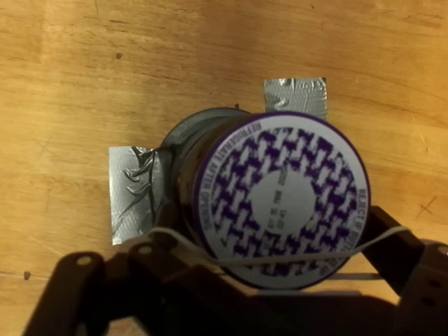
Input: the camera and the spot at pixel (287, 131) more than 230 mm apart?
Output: No
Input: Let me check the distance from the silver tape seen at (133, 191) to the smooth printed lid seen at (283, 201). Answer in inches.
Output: About 5.8 in
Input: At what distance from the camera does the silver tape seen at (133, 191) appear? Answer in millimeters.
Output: About 237 mm
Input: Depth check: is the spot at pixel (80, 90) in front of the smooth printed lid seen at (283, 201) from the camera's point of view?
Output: No
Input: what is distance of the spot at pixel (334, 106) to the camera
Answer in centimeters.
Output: About 26.2 cm
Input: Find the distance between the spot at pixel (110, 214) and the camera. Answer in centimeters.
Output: About 23.7 cm
